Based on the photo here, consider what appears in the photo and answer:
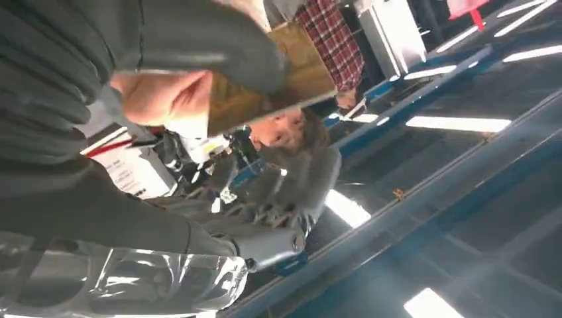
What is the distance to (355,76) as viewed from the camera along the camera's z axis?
229.4cm

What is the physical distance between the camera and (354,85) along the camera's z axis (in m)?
2.361
